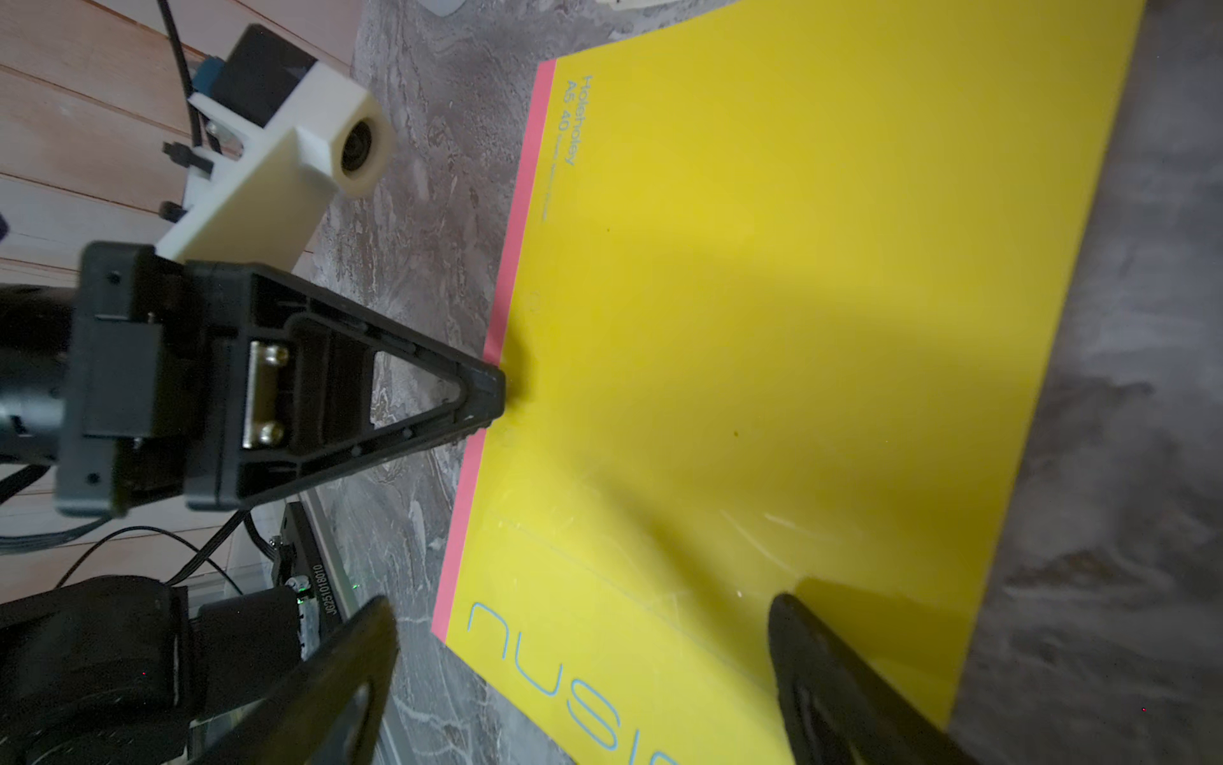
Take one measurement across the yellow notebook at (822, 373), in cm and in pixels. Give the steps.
Physical span ≈ 16.4 cm
Opposite edges: (493, 312), (1030, 413)
Span in pixels = sqrt((1030 - 493)^2 + (413 - 312)^2) = 546 px
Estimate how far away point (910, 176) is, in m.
0.089
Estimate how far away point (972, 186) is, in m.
0.082
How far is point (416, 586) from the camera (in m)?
0.218
